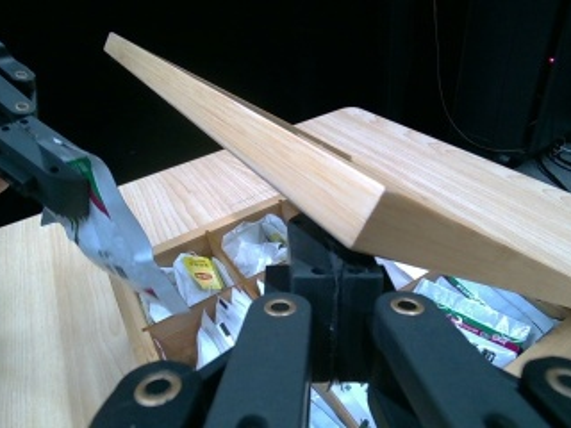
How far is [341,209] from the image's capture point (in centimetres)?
7.0

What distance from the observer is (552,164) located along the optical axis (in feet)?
5.52

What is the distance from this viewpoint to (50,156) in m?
0.15

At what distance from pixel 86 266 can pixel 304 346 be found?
1.348ft

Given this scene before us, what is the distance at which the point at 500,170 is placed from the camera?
47.7cm

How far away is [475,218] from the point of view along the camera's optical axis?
1.335 feet

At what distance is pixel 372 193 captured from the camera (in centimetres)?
6.5

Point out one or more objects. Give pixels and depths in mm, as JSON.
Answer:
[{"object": "raised lid", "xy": [309, 168], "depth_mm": 76}]

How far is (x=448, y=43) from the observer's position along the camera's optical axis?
1486 mm

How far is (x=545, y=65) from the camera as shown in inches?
55.18

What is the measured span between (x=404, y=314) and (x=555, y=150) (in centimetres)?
204.8

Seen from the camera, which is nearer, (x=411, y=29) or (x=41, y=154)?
(x=41, y=154)

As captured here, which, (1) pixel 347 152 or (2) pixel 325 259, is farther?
(1) pixel 347 152

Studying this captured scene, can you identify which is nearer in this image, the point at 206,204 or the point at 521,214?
the point at 521,214

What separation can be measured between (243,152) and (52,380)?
308 mm

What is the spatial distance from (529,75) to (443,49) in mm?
324

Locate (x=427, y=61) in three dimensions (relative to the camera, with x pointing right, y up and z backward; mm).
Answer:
(547, 589, -1488)

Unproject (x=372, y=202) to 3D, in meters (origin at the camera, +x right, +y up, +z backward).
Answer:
(0.014, 0.002, -0.065)
